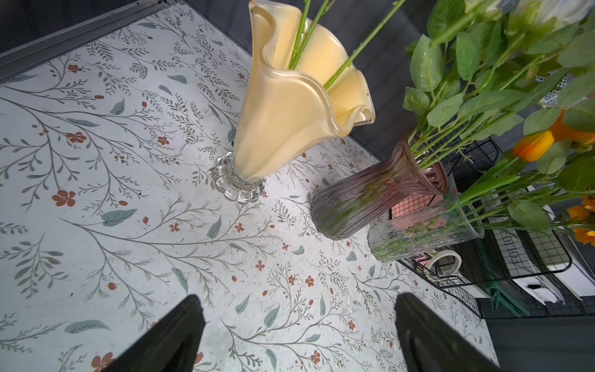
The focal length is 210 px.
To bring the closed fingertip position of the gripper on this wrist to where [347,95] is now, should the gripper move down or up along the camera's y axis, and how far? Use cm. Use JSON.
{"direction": "up", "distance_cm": 14.6}

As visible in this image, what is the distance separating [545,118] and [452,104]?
0.614ft

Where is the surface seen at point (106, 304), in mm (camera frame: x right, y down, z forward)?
(-191, 111, 209)

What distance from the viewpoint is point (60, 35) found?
1.046ft

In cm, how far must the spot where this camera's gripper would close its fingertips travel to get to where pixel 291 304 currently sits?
24.9

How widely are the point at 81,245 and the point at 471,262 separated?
0.755 m

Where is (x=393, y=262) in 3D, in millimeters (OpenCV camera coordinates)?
(229, 171, 497)

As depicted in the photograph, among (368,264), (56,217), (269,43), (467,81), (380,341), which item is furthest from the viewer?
(368,264)

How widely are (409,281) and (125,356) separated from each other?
56.9cm

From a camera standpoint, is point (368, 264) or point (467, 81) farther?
point (368, 264)

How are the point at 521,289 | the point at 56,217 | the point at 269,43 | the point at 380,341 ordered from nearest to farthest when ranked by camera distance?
the point at 269,43 < the point at 56,217 < the point at 380,341 < the point at 521,289

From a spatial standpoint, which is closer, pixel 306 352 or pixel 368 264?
pixel 306 352

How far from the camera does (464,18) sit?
256 millimetres

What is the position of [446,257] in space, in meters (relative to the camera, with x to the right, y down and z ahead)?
(0.393, 0.177, 0.551)

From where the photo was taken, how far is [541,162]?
32.0 centimetres

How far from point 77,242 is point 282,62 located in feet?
0.927

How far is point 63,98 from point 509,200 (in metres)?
0.655

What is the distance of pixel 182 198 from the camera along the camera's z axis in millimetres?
292

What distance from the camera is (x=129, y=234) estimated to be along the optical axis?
0.242 metres

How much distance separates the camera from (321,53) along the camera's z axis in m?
0.245

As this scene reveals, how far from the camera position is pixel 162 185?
0.285 metres

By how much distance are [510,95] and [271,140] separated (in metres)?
0.268

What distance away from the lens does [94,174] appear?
0.815ft

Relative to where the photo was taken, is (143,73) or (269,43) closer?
(269,43)

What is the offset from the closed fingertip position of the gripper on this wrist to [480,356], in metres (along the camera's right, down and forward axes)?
(0.053, -0.004, -0.034)

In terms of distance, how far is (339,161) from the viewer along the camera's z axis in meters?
0.554

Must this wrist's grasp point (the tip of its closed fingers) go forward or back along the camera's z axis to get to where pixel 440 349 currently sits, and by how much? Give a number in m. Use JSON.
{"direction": "back", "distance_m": 0.029}
